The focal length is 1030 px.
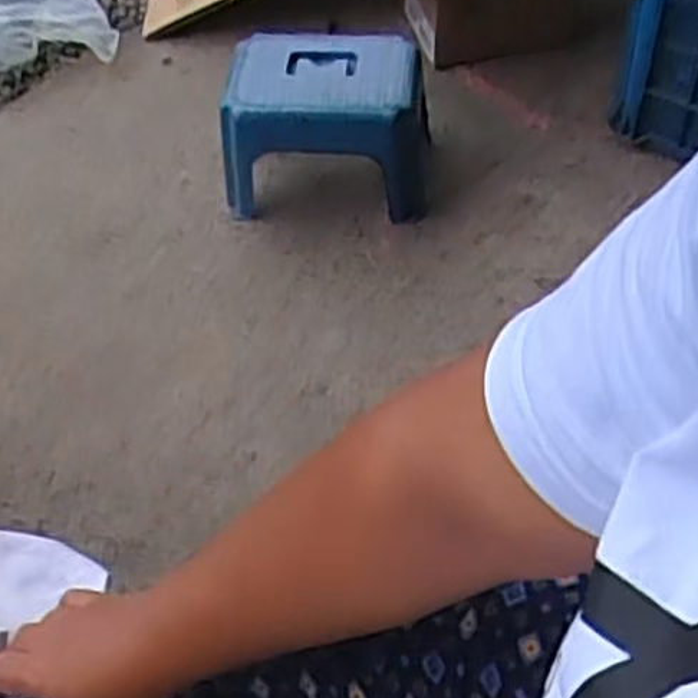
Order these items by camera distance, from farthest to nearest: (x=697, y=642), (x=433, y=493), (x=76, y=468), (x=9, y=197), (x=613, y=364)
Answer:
(x=9, y=197) > (x=76, y=468) > (x=433, y=493) > (x=613, y=364) > (x=697, y=642)

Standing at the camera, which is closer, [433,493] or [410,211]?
[433,493]

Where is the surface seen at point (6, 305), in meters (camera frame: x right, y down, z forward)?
(-0.471, -0.060, 1.410)

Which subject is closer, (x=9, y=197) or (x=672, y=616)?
(x=672, y=616)

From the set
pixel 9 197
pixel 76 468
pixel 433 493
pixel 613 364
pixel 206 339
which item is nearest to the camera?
pixel 613 364

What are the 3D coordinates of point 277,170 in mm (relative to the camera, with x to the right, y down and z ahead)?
(-100, -251, 1449)

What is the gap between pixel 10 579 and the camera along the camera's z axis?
2.183ft

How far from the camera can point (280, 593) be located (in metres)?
0.433

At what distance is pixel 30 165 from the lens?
60.98 inches

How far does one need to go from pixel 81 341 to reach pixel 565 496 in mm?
1133

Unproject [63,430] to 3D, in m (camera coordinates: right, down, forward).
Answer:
(-0.359, 0.102, 1.293)

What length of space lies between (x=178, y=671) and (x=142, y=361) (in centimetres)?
90.4

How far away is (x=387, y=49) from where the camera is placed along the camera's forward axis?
4.558ft

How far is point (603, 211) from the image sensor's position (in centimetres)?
146.7

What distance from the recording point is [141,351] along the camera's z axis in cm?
137.6

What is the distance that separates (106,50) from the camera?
1748mm

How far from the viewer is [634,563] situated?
0.258 metres

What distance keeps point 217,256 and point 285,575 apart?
107.6 cm

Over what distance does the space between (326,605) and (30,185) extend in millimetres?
1242

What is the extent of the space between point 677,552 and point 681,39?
49.77 inches

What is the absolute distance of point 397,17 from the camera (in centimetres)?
162.9

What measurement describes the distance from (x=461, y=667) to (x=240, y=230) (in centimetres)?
109.8

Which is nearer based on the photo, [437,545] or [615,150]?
[437,545]
